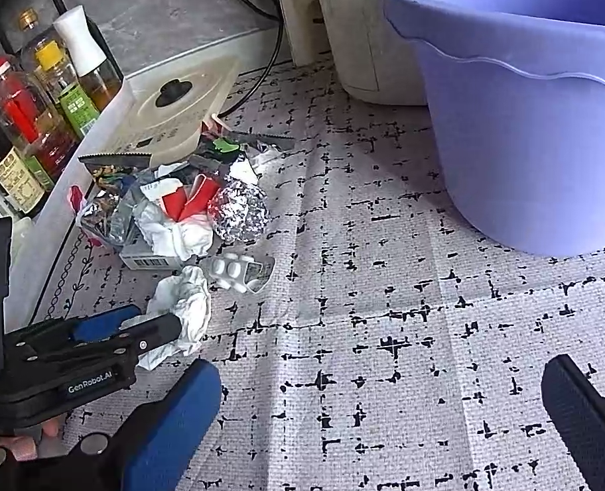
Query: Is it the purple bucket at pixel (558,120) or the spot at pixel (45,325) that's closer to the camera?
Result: purple bucket at pixel (558,120)
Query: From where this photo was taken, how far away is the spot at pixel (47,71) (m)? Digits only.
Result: 0.457
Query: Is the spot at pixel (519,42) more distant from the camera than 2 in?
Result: yep
